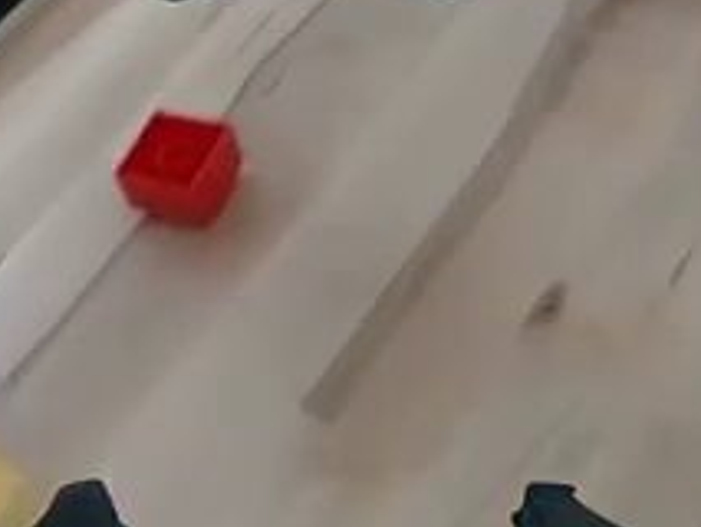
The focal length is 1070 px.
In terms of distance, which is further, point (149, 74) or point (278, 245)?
point (149, 74)

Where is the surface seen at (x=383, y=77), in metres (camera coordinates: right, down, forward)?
(0.011, -0.069, 0.407)

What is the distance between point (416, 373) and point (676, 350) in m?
0.075

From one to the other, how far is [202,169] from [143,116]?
64 millimetres

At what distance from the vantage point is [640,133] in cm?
37.2

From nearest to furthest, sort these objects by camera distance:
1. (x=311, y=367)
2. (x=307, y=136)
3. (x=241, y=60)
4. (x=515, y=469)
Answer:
(x=515, y=469)
(x=311, y=367)
(x=307, y=136)
(x=241, y=60)

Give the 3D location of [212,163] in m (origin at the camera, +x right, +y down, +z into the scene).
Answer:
(-0.048, -0.034, 0.365)

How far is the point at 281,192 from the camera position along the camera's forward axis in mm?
379

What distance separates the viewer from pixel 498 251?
35.0 cm

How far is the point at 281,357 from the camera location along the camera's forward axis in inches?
13.29

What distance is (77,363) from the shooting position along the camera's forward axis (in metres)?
0.347

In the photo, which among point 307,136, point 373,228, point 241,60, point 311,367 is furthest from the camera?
point 241,60

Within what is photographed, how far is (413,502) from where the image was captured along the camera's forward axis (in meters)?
0.302

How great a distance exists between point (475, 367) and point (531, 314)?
0.082 ft

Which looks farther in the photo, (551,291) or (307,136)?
(307,136)

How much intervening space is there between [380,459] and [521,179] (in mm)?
112

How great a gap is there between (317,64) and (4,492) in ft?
0.685

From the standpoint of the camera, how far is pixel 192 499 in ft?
1.021

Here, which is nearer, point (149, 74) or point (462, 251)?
point (462, 251)

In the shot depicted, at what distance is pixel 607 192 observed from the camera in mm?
359

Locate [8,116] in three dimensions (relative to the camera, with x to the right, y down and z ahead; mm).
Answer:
(-140, -60, 427)

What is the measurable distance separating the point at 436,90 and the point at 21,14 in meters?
0.194

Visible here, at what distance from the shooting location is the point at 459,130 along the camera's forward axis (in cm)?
38.5
